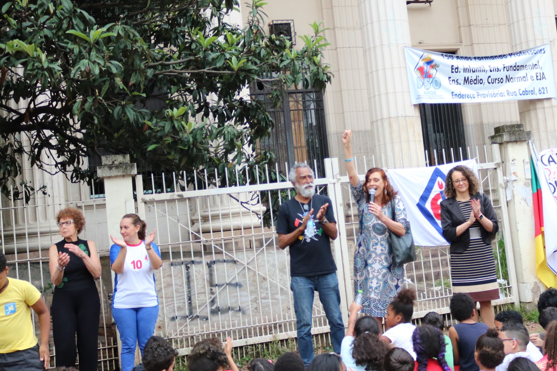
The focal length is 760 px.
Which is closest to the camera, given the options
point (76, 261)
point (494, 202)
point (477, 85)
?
point (76, 261)

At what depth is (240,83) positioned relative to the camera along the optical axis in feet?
26.9

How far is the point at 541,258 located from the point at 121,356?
4.86 metres

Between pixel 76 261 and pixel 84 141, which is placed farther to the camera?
pixel 84 141

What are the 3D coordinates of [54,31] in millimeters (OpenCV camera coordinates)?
(-2123, -1469, 7362)

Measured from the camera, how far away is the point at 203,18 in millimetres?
8726

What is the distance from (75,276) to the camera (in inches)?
286

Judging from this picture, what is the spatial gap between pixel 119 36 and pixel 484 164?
4.70 metres

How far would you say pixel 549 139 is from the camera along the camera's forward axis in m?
14.2

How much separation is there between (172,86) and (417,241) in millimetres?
3417

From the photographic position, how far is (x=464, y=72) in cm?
1373

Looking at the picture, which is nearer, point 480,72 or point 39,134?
point 39,134

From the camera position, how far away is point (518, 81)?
46.2 feet

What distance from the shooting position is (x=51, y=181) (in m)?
12.3

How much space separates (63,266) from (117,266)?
46 centimetres

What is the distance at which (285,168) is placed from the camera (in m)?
13.6

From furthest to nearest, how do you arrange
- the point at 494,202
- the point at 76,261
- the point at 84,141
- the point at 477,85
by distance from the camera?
the point at 477,85 > the point at 494,202 > the point at 84,141 > the point at 76,261

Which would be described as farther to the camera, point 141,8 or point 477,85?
point 477,85

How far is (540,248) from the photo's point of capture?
880 cm

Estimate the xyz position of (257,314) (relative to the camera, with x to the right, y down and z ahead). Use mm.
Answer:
(-236, 1515, 9008)

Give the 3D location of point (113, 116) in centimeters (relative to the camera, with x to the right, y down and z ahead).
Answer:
(-162, -68, 760)

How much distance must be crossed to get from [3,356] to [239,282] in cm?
322

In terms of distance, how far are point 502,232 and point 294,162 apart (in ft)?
13.0
